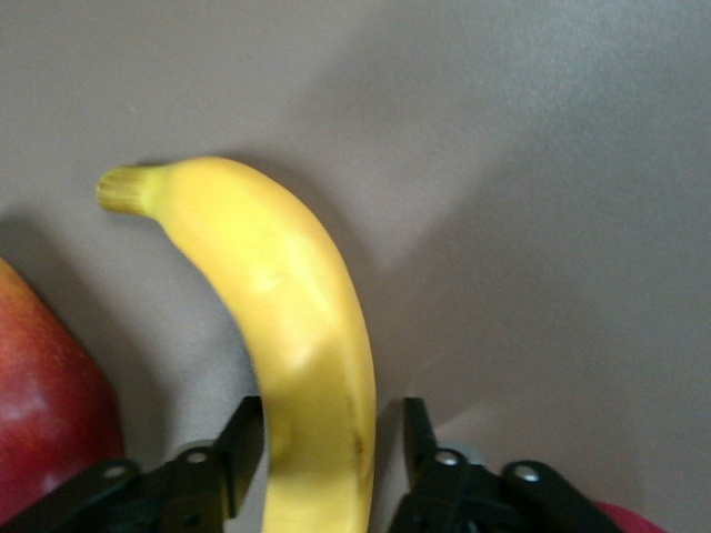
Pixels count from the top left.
<question>Quick one: the banana seen at (291, 333) nearer the lens than the spot at pixel (488, 345)?
1: Yes
2: No</question>
<answer>1</answer>
<question>Quick one: the spot at pixel (118, 393) nearer the lens than the spot at pixel (687, 388)?
1: No
2: Yes</question>
<answer>1</answer>
<question>Quick one: the spot at pixel (304, 349) nearer the lens than the spot at pixel (462, 412)?
1: Yes
2: No</question>
<answer>1</answer>
<question>The spot at pixel (118, 393) from the banana seen at (291, 333), distance?
1: 15.8 cm
2: 9.9 cm</question>
<answer>2</answer>
<question>Measure the straight-line distance from the spot at pixel (304, 349) to the spot at pixel (687, 388).
1: 115.3 cm
2: 27.5 cm
3: 56.4 cm
4: 13.5 cm</question>
<answer>4</answer>
<question>Judge whether the spot at pixel (590, 353) lies more than 40 cm away from the camera.
1: No
2: Yes</question>
<answer>1</answer>
